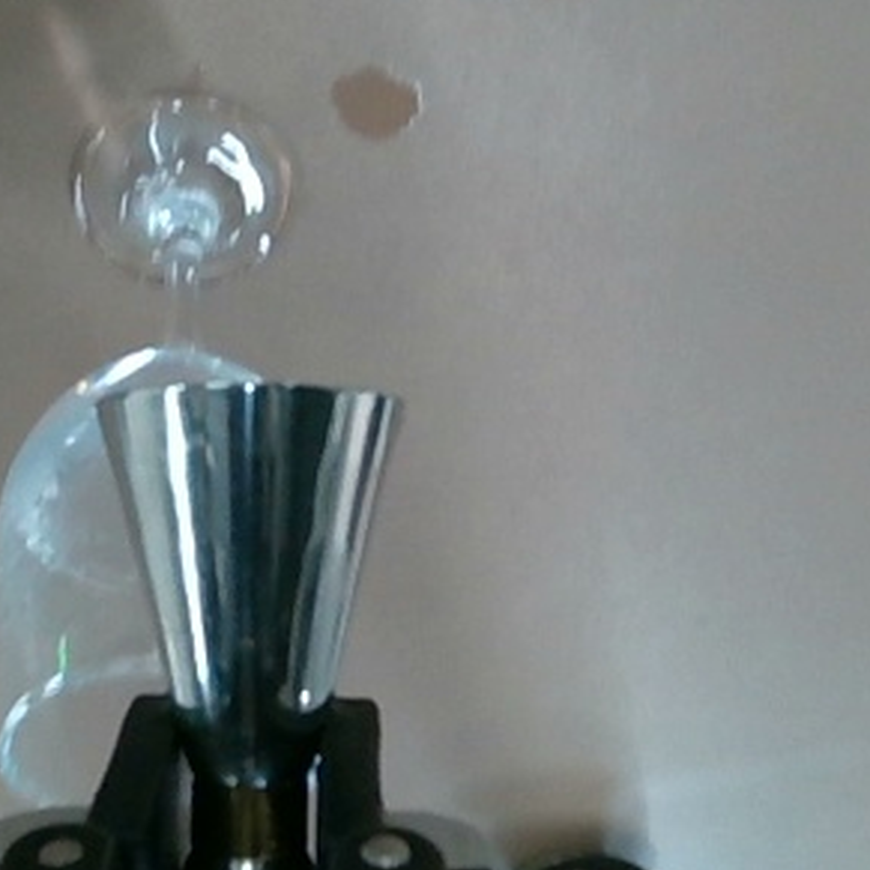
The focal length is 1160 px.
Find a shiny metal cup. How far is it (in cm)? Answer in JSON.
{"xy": [249, 479], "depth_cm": 14.3}
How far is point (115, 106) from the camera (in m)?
0.345
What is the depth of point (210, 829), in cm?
14.5
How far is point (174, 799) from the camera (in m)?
0.148
